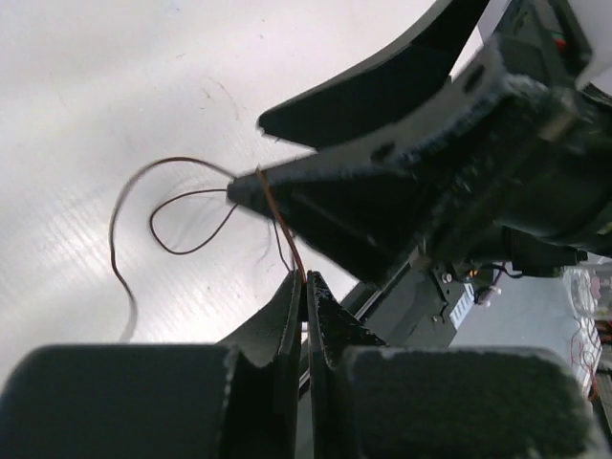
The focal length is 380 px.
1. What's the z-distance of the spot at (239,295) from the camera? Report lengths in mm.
317
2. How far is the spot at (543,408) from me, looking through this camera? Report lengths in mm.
30
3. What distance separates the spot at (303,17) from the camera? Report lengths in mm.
374
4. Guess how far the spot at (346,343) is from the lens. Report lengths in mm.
77
